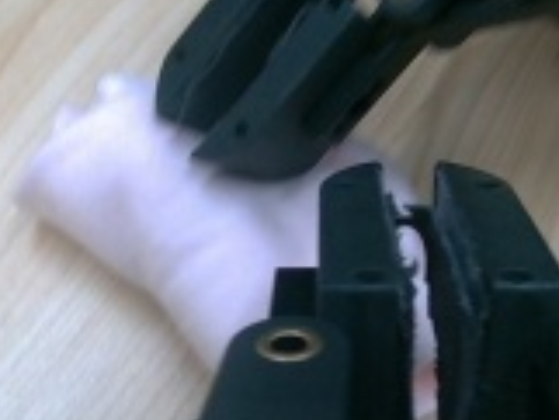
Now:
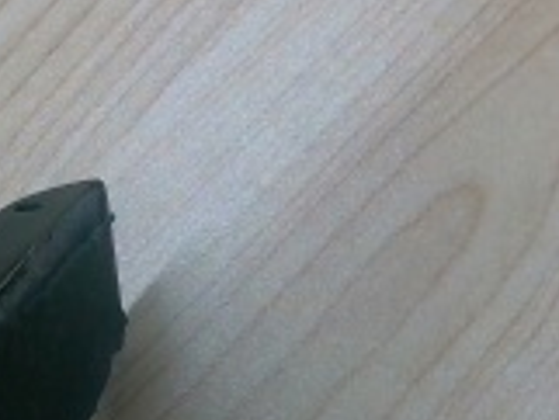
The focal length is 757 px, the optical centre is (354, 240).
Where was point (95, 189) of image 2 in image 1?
on the gripper
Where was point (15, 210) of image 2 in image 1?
on the gripper
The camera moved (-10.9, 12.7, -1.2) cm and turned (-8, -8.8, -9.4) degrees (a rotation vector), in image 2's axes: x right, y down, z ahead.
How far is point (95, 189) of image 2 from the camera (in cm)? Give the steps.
Same point in image 1: it moves with the camera, so can't triangulate
Depth ≈ 9.0 cm
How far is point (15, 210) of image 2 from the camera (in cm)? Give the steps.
Same point in image 1: it moves with the camera, so can't triangulate
Depth ≈ 8.5 cm
